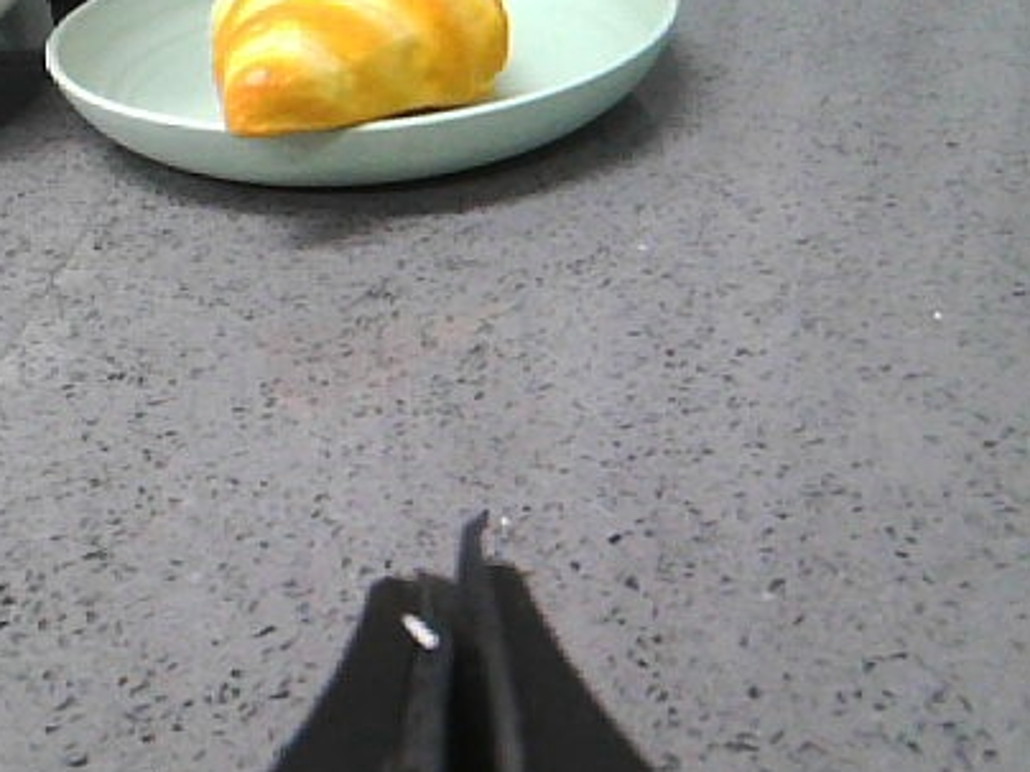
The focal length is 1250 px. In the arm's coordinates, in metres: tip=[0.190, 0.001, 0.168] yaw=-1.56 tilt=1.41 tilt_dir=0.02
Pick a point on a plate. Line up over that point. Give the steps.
Plate: pixel (587, 29)
Spot straight below the gripper: below the picture
Error right in the picture ≈ 0.047 m
Error up in the picture ≈ 0.330 m
Picture right, in the arm's axes = (cos(yaw), sin(yaw)) = (cos(-1.56), sin(-1.56)) = (0.011, -1.000)
Picture up, in the arm's axes = (-sin(yaw), cos(yaw)) = (1.000, 0.011)
Move = error right · picture right + error up · picture up = 0.047 · (0.011, -1.000) + 0.330 · (1.000, 0.011) = (0.331, -0.043) m
Target = tip + move = (0.190, 0.001) + (0.331, -0.043) = (0.521, -0.042) m
Distance to move = √(0.331² + (-0.043)²) = 0.334 m
Lined up before the move (within 0.02 m)? 0.334 ≥ 0.02, so no
